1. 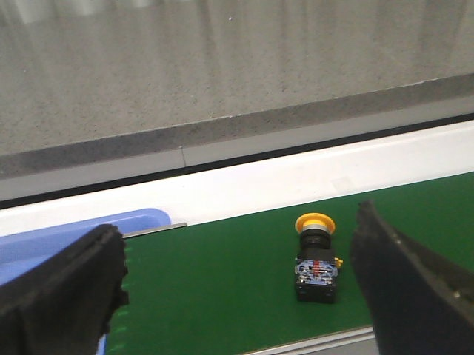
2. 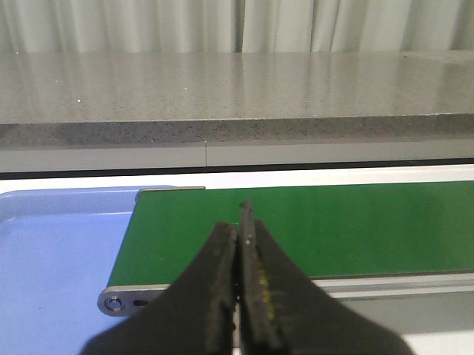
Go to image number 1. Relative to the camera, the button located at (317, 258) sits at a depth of 32.8 centimetres.
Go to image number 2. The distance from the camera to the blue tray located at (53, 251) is 42.1 centimetres.
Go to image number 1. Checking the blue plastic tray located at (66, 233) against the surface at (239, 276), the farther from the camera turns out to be the blue plastic tray located at (66, 233).
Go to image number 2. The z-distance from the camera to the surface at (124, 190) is 48.7 centimetres.
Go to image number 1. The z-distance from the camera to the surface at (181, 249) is 38.2 centimetres.
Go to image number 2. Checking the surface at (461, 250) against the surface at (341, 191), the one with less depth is the surface at (461, 250).
